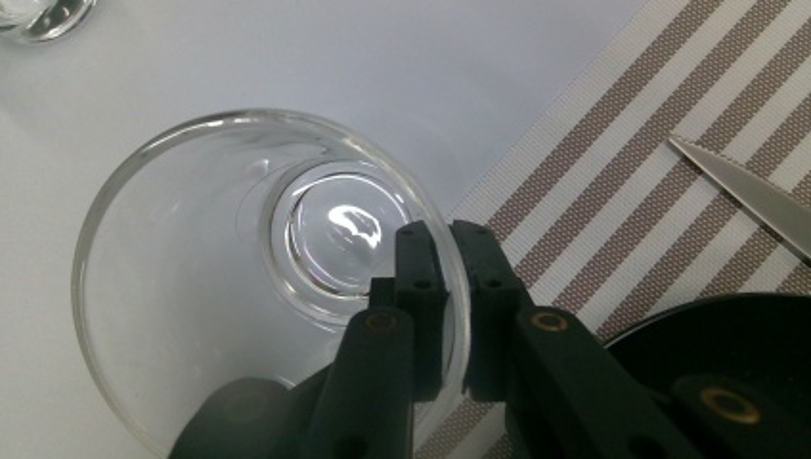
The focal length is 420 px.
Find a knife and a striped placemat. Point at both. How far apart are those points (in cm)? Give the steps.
Knife: pixel (775, 207), depth ≈ 18.4 cm
Striped placemat: pixel (630, 241), depth ≈ 18.8 cm
Gap across the image ≈ 6.5 cm
Depth gap = 18.8 - 18.4 = 0.4 cm
Distance = √(gap across the image² + depth gap²) = √(6.5² + 0.4²) = 6.5 cm
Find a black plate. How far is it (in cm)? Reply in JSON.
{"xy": [735, 337], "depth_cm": 16.9}
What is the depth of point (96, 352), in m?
0.169
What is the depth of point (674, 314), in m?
0.169
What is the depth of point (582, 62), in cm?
19.6
